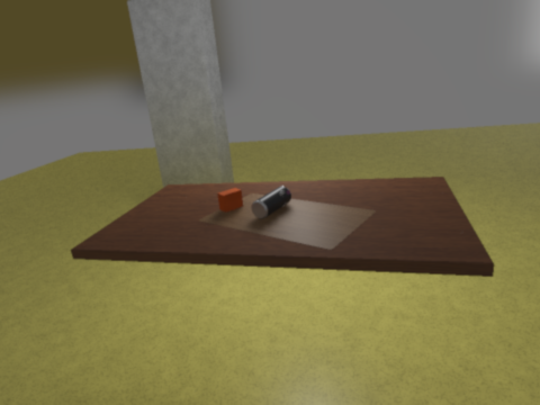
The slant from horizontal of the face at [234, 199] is 89 degrees.
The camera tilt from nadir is 71 degrees.
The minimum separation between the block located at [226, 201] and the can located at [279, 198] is 3.1 inches.
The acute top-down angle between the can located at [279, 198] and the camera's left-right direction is 57 degrees.
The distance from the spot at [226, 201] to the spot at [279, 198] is 6.2 inches.
